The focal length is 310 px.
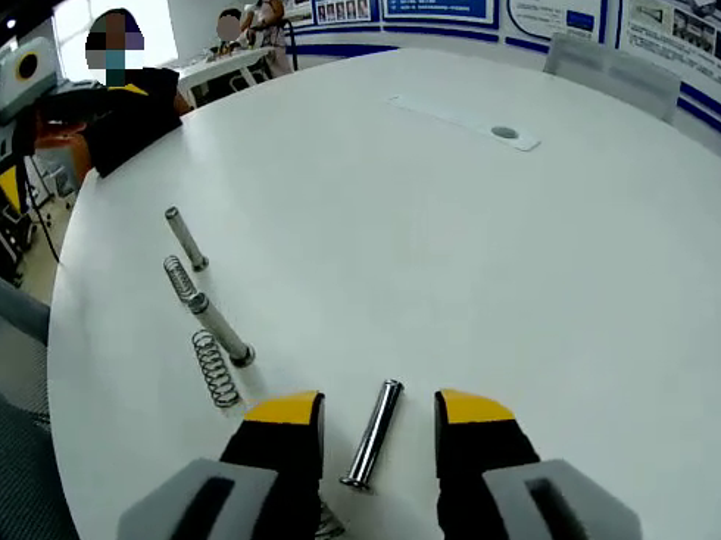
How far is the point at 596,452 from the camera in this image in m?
0.106

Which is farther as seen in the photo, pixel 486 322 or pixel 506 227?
pixel 506 227

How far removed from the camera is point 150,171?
0.409 m

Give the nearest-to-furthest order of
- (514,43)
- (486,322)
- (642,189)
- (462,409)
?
1. (462,409)
2. (486,322)
3. (642,189)
4. (514,43)

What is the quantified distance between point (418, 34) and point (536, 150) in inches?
98.01

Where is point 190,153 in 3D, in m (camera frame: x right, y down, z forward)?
(-0.278, -0.181, 0.421)

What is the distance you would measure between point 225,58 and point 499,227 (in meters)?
2.469

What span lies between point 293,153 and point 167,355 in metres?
0.272

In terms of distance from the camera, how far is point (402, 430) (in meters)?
0.139

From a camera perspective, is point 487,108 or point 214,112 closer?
point 487,108

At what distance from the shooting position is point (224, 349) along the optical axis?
18.0cm

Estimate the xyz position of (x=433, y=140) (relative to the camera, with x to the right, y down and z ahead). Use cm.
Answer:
(8.7, -15.5, 34.3)

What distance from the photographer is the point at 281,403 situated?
0.098m

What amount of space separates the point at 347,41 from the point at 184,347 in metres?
3.502

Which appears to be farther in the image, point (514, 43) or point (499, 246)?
point (514, 43)

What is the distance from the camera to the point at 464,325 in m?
0.176

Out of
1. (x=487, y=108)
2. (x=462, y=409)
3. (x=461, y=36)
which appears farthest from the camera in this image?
(x=461, y=36)

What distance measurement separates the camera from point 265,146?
1.259 ft

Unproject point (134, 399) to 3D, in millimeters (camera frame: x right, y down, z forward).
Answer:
(-154, 91, 156)

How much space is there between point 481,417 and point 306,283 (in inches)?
6.01

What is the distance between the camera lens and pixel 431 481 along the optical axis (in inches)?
4.68

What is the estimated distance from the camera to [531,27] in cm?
129.2

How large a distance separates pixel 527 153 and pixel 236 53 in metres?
2.490
